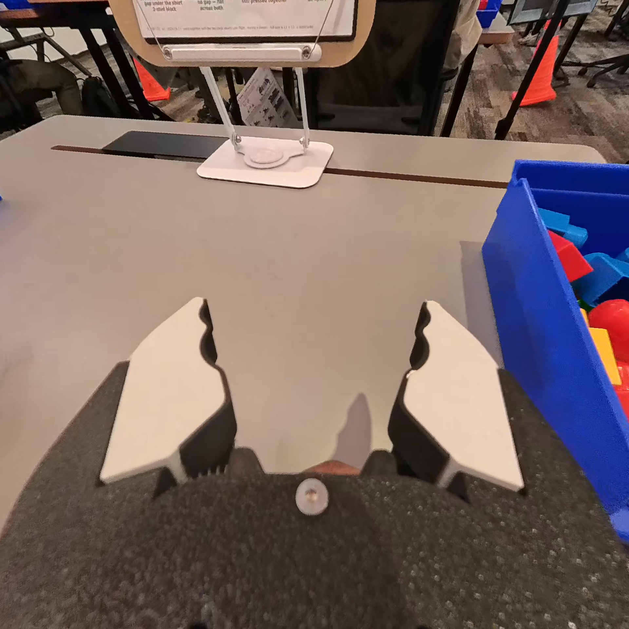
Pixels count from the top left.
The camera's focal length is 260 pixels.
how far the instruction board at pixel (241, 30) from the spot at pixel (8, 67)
237.5 cm

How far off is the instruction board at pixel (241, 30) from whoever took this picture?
33.3 cm

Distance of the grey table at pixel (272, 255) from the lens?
34.5 cm

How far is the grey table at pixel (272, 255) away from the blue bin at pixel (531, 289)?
27.0 cm

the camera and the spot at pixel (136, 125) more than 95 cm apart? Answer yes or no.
No

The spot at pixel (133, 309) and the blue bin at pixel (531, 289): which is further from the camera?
The spot at pixel (133, 309)

